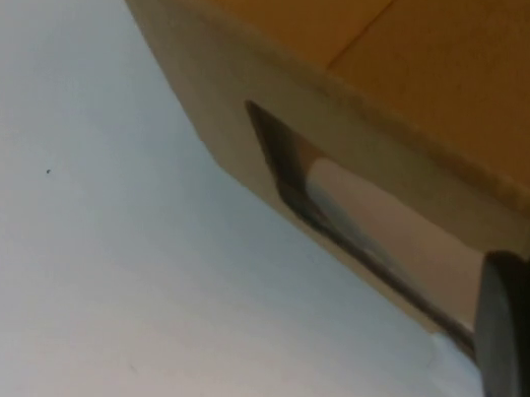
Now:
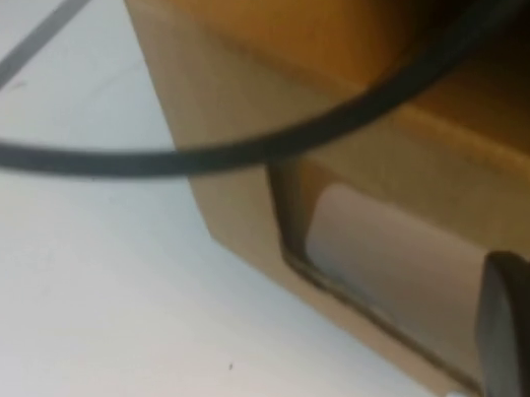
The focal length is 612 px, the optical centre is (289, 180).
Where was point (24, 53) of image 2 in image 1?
out of view
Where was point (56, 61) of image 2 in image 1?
out of view
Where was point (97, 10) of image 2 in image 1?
out of view
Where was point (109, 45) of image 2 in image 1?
out of view
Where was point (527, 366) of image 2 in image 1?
on the gripper
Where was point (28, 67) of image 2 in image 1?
out of view
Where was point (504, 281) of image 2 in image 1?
on the gripper
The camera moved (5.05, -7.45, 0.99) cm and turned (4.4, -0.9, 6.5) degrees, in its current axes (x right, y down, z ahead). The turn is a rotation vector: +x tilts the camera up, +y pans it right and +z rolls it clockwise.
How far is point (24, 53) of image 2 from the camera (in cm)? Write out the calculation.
In image 1: out of view, so can't triangulate
Estimated depth ≈ 58.3 cm
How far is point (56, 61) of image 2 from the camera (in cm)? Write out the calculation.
In image 1: out of view, so can't triangulate
Estimated depth ≈ 57.5 cm
